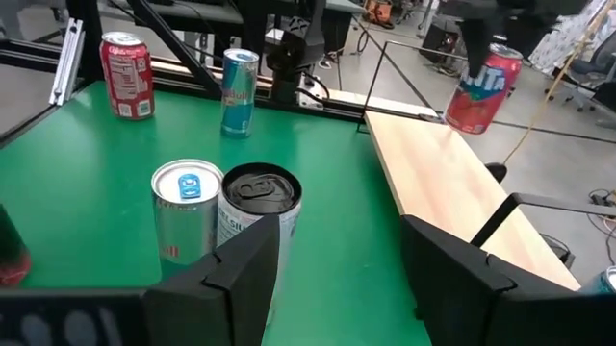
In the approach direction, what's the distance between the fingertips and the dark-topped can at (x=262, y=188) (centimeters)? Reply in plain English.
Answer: In the gripper's forward direction, the gap from the tips to the dark-topped can at (x=262, y=188) measures 10.1 centimeters.
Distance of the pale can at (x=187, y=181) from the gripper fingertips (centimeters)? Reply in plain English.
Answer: The gap between the jaw tips and the pale can at (x=187, y=181) is about 16.2 centimeters.
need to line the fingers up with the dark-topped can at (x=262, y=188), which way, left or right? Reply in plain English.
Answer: In this image, the dark-topped can at (x=262, y=188) sits on the gripper's left.
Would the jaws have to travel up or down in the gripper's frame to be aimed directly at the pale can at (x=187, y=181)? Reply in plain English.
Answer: In the tool frame, the vertical direction toward the pale can at (x=187, y=181) is down.
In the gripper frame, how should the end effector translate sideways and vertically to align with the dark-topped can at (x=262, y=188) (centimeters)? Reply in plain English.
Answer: The alignment correction needed for the dark-topped can at (x=262, y=188) in the gripper's frame is 4.5 centimeters left and 2.9 centimeters down.
